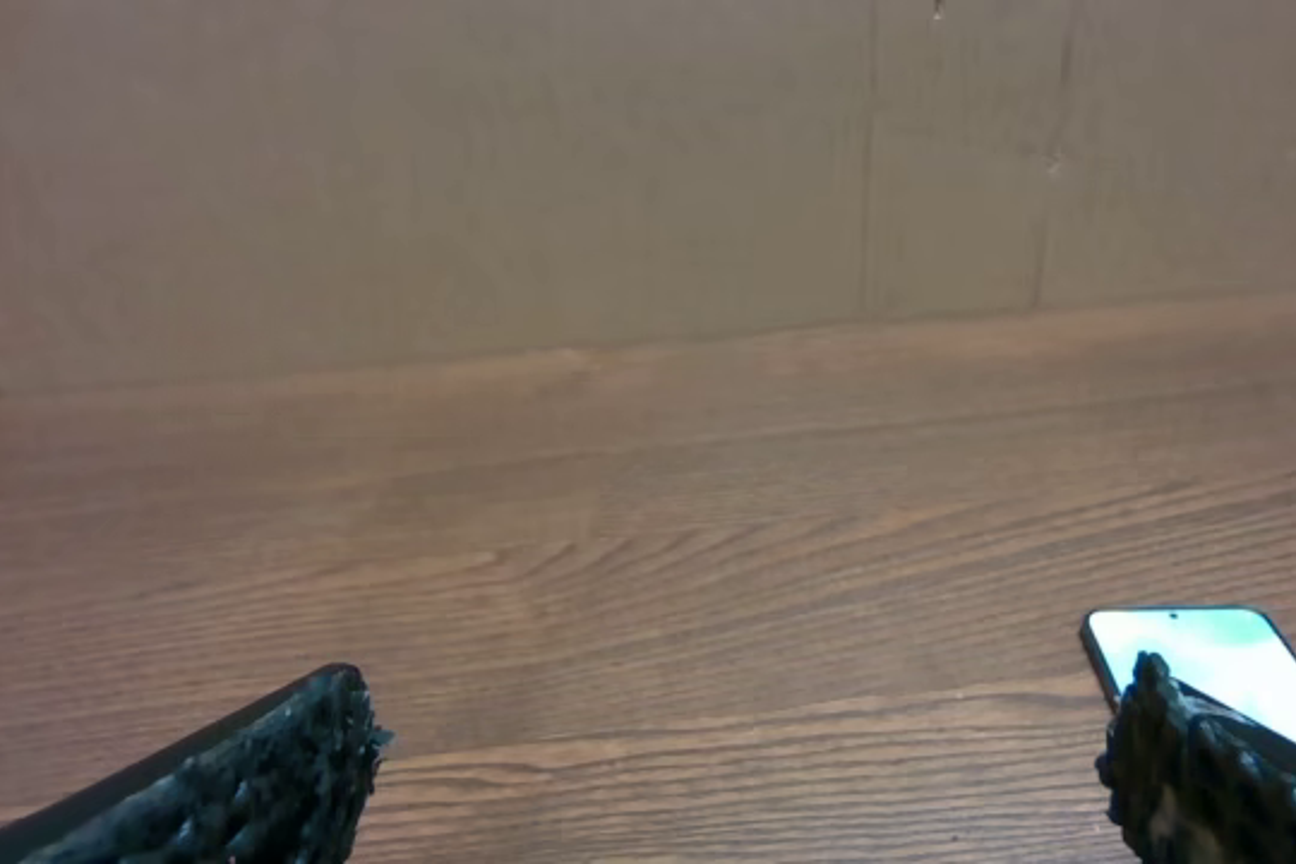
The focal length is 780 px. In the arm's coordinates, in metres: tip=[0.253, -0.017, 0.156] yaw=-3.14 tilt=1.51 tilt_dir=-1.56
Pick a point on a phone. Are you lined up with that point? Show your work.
Phone: at (1220, 644)
Spot straight below the gripper: below the picture
Gap right in the picture ~ 0.181 m
Gap up in the picture ~ 0.163 m
Picture right, in the arm's axes = (cos(yaw), sin(yaw)) = (cos(-3.14), sin(-3.14)) = (-1.000, -0.002)
Picture up, in the arm's axes = (-sin(yaw), cos(yaw)) = (0.002, -1.000)
Move = gap right * picture right + gap up * picture up = 0.181 * (-1.000, -0.002) + 0.163 * (0.002, -1.000) = (-0.181, -0.163) m
New position = tip + move = (0.253, -0.017) + (-0.181, -0.163) = (0.072, -0.180) m
Length of the move = sqrt((-0.181)**2 + (-0.163)**2) = 0.244 m
Lined up (within 0.02 m)? 0.244 >= 0.02, so no
